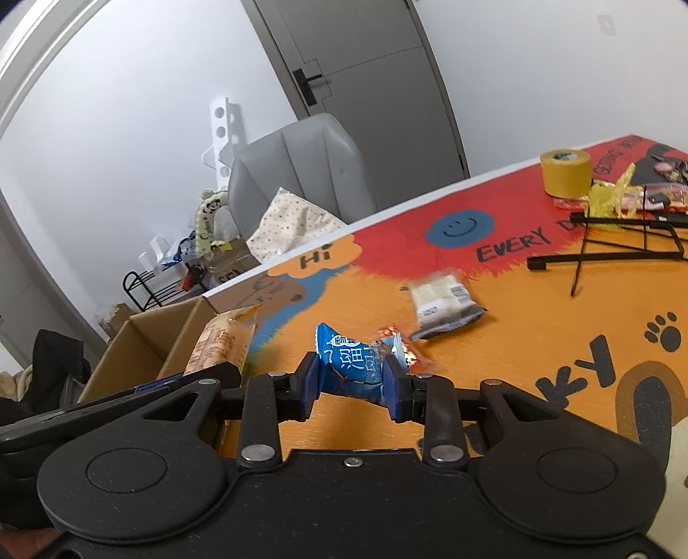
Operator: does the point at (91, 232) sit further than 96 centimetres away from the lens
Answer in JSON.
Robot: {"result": true}
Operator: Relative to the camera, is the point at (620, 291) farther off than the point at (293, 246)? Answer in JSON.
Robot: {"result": false}
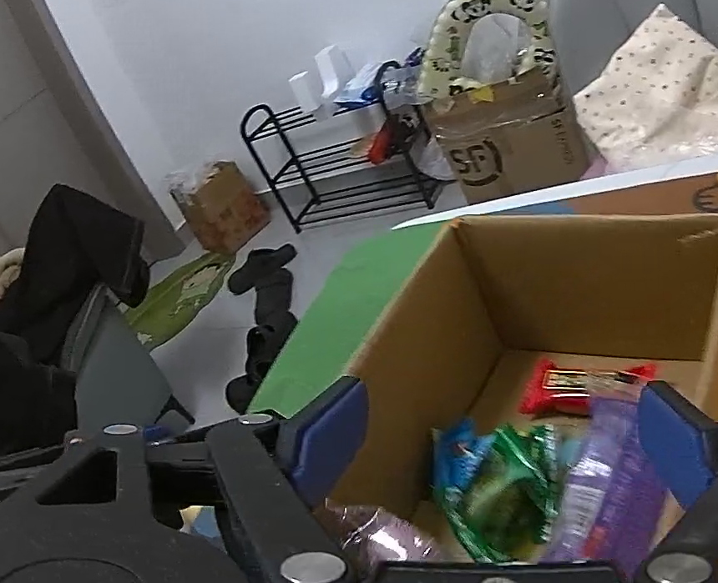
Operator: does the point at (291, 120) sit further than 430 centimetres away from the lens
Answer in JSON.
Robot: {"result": false}
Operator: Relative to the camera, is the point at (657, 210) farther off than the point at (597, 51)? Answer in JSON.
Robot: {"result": false}
